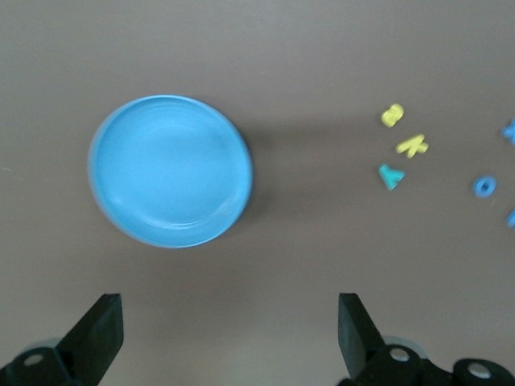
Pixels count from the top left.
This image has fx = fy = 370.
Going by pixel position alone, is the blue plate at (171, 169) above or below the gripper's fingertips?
Above.
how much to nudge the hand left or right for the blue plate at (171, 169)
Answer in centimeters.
left: 9.6
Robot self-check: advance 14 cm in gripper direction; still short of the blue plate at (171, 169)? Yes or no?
Yes.
